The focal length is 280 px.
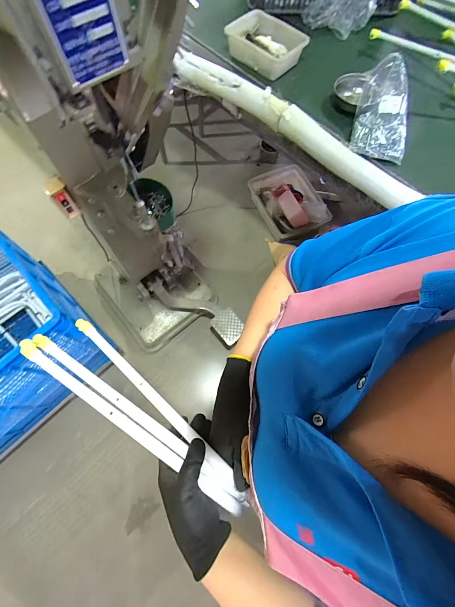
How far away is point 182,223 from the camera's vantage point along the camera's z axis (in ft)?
6.153

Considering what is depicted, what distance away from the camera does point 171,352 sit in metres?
1.474

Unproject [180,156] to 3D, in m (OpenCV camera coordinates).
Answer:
(-0.354, -1.099, 2.063)

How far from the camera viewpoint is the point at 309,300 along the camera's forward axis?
0.852ft

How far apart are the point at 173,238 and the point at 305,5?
3.675ft

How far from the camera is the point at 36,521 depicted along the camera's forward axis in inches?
47.00

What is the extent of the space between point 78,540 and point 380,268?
1.620m

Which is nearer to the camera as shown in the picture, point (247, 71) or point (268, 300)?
point (268, 300)

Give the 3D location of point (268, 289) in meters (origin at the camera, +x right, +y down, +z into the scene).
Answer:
(0.061, -0.022, 0.413)

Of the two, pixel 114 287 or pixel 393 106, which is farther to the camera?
pixel 114 287

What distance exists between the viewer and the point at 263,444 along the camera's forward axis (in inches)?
9.70

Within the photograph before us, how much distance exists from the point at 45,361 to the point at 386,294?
0.503m

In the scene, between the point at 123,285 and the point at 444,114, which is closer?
the point at 444,114

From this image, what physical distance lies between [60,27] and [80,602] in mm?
1789

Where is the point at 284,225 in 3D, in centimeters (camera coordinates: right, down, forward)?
(36.3, -49.6, 175.9)

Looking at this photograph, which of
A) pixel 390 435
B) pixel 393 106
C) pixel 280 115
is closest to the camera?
pixel 390 435

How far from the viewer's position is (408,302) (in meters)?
0.203

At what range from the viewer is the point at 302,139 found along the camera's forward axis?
856 mm

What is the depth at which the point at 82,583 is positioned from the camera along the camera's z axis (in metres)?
1.138

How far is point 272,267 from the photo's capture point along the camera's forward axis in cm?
169.2

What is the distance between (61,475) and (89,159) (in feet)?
4.340

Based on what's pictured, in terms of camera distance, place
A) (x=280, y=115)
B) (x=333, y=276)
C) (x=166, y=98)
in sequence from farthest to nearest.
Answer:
1. (x=280, y=115)
2. (x=166, y=98)
3. (x=333, y=276)

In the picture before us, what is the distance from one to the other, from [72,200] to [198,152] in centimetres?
160.0
